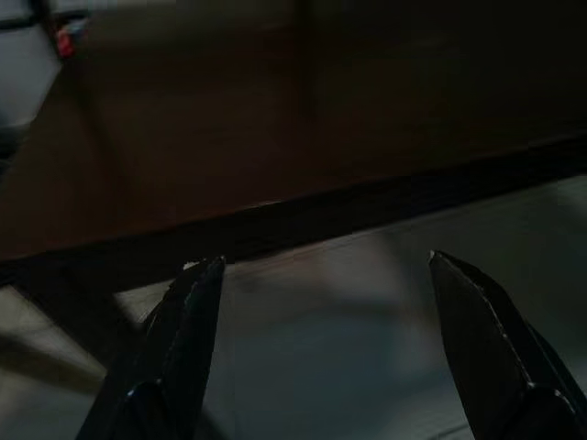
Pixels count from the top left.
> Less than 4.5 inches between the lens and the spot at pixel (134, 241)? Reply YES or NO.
NO
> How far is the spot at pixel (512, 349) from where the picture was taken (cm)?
7.2 centimeters
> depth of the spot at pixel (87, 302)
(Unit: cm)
31.1 centimeters
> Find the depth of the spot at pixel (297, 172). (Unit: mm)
273 millimeters
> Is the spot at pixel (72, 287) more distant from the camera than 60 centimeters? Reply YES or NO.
NO
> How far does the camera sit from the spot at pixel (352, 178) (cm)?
26.2 centimeters
